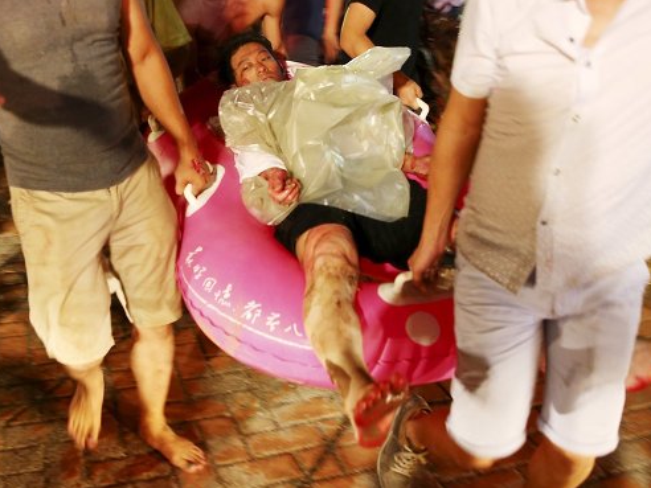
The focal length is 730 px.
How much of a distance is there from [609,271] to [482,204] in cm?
33

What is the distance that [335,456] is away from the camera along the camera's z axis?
2.70 metres

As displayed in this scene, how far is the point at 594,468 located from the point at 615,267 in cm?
128

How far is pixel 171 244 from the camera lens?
247cm

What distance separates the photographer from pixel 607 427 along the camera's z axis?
1.86 m

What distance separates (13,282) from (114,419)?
135 cm

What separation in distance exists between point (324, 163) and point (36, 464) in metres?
1.52

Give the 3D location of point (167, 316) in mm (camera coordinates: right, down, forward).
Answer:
(-547, 252, 2514)

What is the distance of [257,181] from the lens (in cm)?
274

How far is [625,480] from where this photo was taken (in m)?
2.61

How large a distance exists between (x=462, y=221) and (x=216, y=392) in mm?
1589

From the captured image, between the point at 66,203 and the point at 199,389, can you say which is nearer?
the point at 66,203

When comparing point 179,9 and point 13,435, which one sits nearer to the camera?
point 13,435

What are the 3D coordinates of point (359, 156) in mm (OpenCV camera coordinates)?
(134, -346, 2871)

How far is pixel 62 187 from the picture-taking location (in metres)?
2.15

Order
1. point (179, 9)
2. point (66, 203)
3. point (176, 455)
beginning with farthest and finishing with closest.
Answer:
1. point (179, 9)
2. point (176, 455)
3. point (66, 203)

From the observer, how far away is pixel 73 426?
2624mm

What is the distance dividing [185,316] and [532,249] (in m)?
2.27

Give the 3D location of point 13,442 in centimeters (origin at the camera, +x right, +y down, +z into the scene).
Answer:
(-117, 74, 273)

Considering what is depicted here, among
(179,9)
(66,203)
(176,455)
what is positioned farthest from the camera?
(179,9)

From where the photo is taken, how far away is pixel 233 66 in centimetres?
343

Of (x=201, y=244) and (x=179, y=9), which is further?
(x=179, y=9)

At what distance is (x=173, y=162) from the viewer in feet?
10.0
